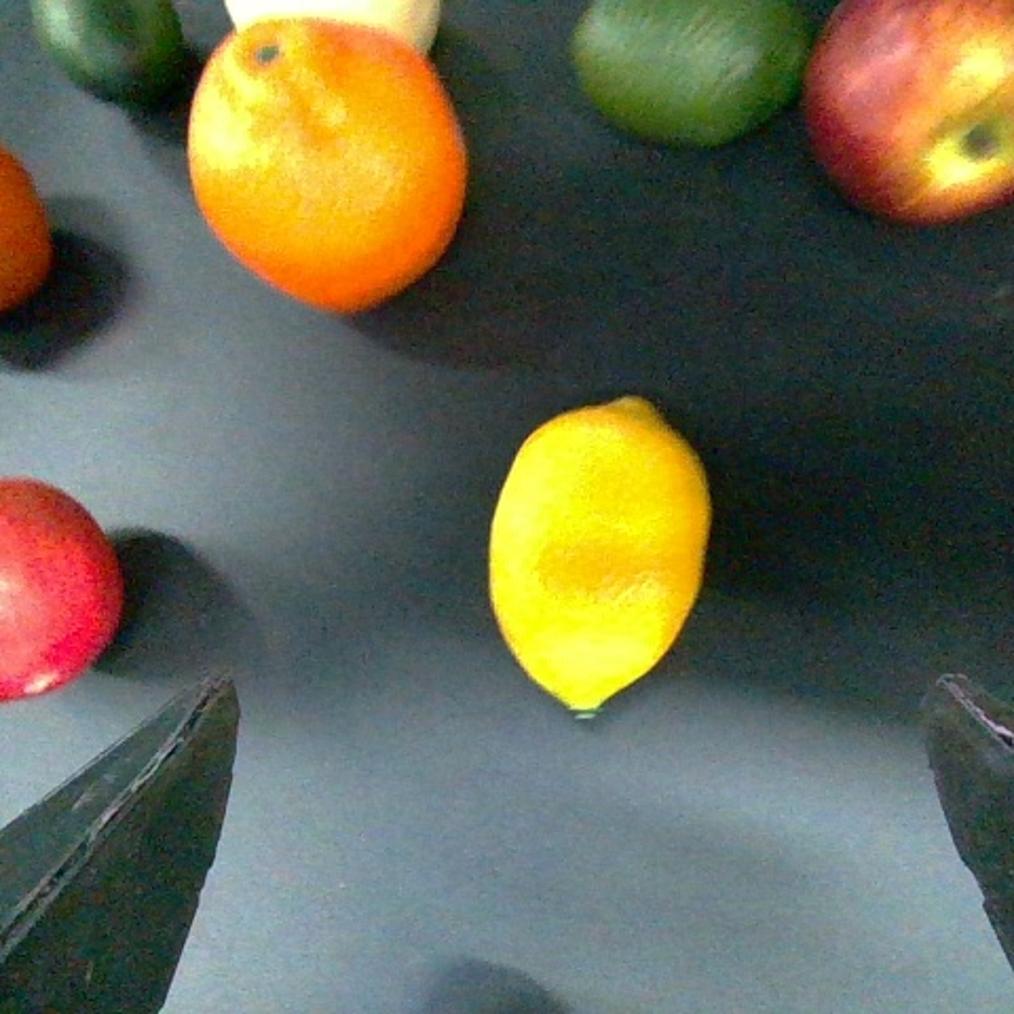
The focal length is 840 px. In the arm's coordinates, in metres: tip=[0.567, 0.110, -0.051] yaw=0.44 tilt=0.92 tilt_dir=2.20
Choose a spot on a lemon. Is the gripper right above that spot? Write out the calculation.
Lemon: pixel (601, 522)
Where the gripper would land: (658, 792)
Gap right in the image ≈ -0.009 m
Gap up in the image ≈ 0.068 m
Image right, in the arm's axes = (cos(yaw), sin(yaw)) = (cos(0.44), sin(0.44)) = (0.905, 0.426)
Image up, in the arm's axes = (-sin(yaw), cos(yaw)) = (-0.426, 0.905)
Move = gap right · image right + gap up · image up = -0.009 · (0.905, 0.426) + 0.068 · (-0.426, 0.905) = (-0.037, 0.058) m
Goal = tip + move = (0.567, 0.110) + (-0.037, 0.058) = (0.530, 0.168) m
Length of the move = √((-0.037)² + 0.058²) = 0.069 m
Lined up (within 0.02 m)? 0.069 ≥ 0.02, so no
